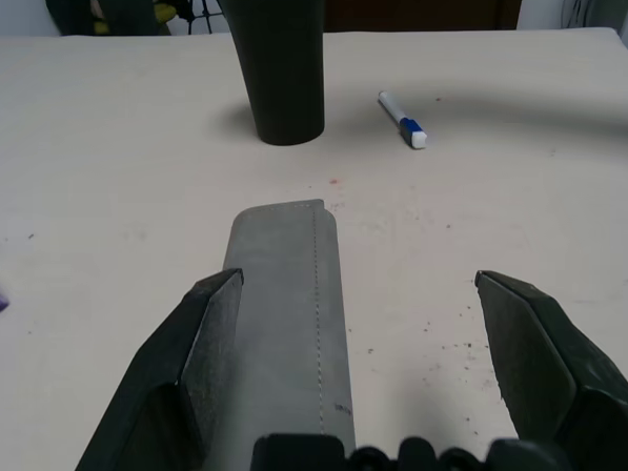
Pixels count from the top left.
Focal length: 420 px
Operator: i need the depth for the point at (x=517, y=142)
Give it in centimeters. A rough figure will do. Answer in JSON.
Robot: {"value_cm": 31}
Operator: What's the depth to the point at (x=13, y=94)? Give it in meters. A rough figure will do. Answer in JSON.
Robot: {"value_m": 0.54}
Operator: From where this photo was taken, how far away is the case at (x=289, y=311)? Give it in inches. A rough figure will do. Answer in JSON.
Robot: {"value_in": 7}
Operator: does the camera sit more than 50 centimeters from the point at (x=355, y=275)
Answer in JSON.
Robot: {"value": false}
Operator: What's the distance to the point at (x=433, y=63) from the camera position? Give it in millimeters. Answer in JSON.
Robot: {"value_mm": 472}
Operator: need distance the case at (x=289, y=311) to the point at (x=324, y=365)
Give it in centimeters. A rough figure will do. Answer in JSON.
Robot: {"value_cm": 3}
